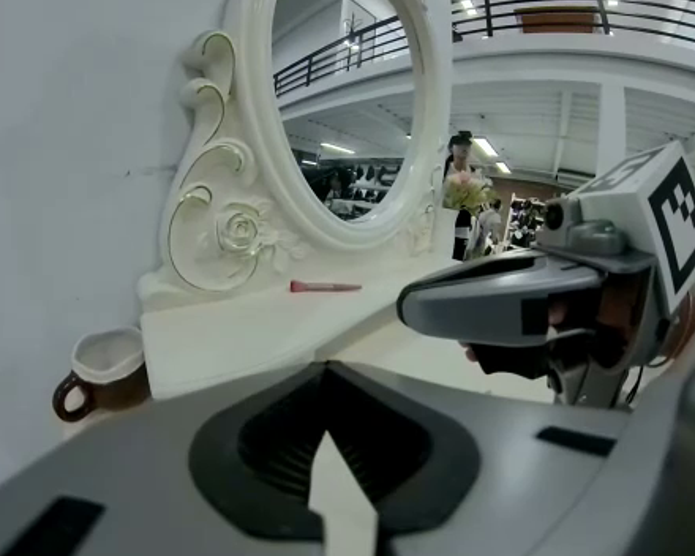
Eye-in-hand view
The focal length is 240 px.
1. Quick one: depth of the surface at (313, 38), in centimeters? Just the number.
226.2
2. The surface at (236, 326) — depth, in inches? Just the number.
10.0
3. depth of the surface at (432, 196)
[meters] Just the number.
0.631
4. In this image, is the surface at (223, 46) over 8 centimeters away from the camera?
yep
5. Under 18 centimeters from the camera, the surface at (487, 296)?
yep
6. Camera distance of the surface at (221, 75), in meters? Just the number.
0.185
